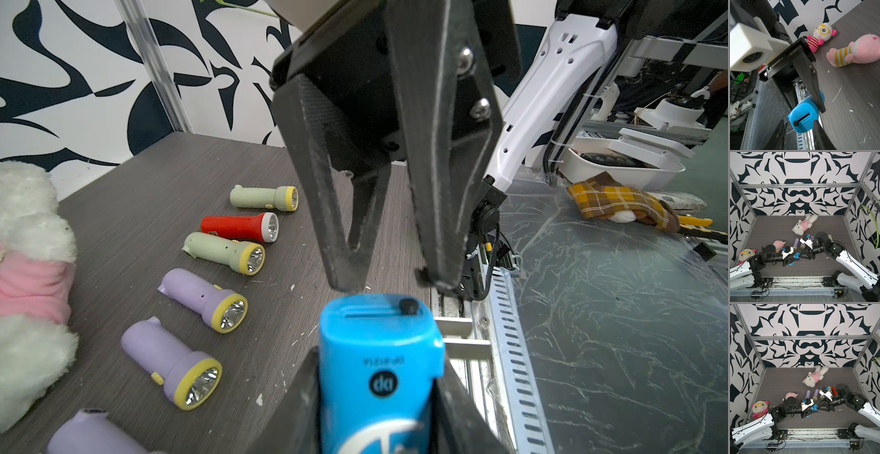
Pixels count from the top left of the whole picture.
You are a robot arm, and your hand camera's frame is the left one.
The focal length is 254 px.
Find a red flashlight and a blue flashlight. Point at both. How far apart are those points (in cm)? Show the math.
Red flashlight: pixel (240, 227), depth ≈ 41.5 cm
Blue flashlight: pixel (378, 354), depth ≈ 6.7 cm
Offset across the image ≈ 21.6 cm
Depth offset = 41.5 - 6.7 = 34.8 cm
Total distance = sqrt(offset across the image^2 + depth offset^2) = sqrt(21.6^2 + 34.8^2) = 41.0 cm
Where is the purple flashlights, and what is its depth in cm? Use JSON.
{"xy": [205, 300], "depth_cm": 32.3}
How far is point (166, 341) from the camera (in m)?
0.287
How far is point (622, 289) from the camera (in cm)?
42.5
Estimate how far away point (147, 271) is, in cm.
39.1
